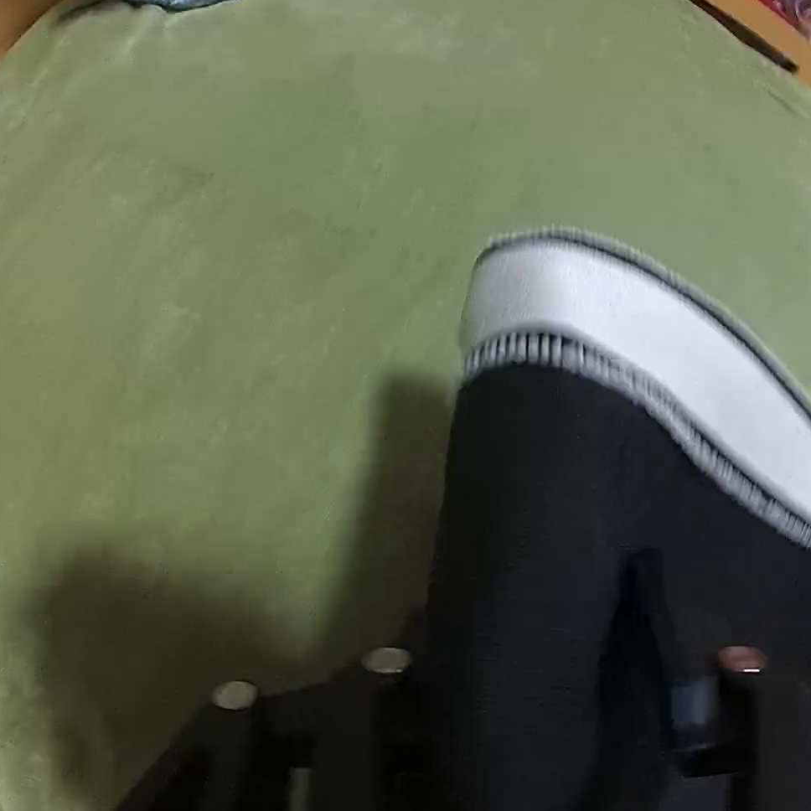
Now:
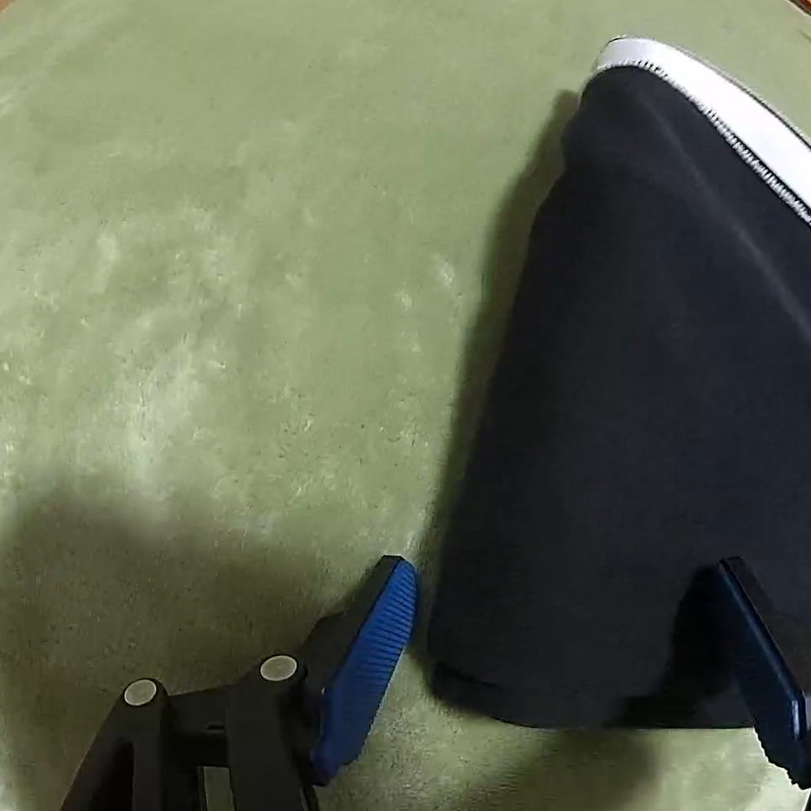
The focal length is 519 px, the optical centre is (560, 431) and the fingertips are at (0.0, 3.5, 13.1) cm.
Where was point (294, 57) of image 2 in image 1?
[83, 356]
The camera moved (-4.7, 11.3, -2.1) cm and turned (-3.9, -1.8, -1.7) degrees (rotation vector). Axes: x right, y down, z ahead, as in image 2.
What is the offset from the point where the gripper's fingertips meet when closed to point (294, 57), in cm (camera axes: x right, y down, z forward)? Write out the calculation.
Same point in image 1: (83, 356)
Lens distortion: too large to triangulate
Depth ≈ 14.0 cm
Right of the camera ≈ -10.2 cm
Down from the camera ≈ -14.4 cm
Offset = (right, down, depth) - fingertips = (-10.2, -14.4, 14.0) - (0.0, 3.5, 13.1) = (-10.2, -17.9, 0.9) cm
If I closed now, would that point be between the fingertips? no
